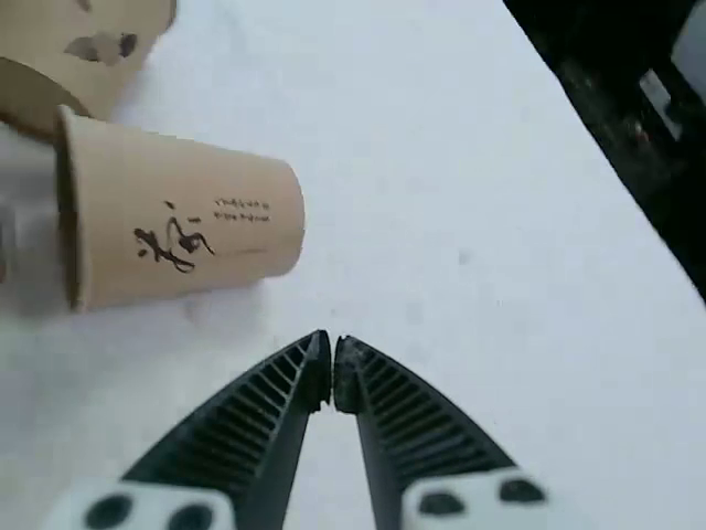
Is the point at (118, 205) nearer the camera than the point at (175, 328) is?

Yes

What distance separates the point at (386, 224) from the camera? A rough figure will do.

Close to 0.29 metres.

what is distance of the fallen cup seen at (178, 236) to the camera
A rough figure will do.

Somewhere near 0.17 metres.

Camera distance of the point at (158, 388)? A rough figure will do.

Its depth is about 0.21 metres.

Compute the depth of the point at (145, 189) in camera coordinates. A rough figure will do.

About 0.16 metres from the camera.

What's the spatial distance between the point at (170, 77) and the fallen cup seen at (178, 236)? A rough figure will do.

I get 0.15 metres.

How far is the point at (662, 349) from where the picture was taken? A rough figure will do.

Somewhere near 0.35 metres.

